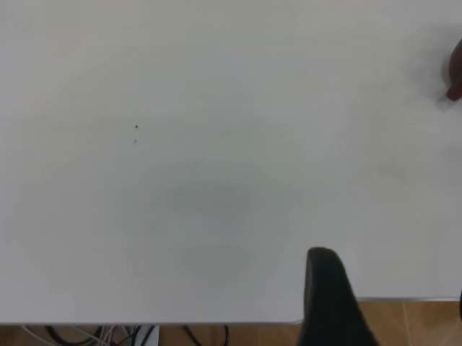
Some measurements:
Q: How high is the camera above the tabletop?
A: 47.9 cm
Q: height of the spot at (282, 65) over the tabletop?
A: 0.0 cm
